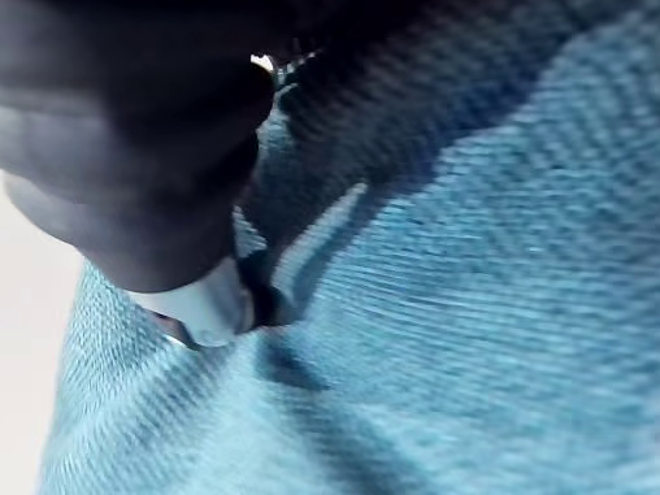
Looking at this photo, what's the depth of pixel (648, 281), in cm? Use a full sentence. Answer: The camera's distance to pixel (648, 281) comes out to 4.7 centimeters.
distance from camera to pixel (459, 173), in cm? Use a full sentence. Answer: The camera depth at pixel (459, 173) is 5.7 centimeters.
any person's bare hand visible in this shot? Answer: No, none visible.
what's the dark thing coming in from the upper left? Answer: a black gripper finger with a pale tip
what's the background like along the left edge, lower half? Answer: It's a plain, pale off-white area with nothing on it.
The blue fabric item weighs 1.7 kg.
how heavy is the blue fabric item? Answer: The blue fabric item weighs 1.7 kg.
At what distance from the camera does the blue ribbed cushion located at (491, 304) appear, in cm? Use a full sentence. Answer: The blue ribbed cushion located at (491, 304) is at a depth of 5.5 centimeters.
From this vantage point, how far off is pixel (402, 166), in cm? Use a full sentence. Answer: The camera depth at pixel (402, 166) is 6.2 centimeters.
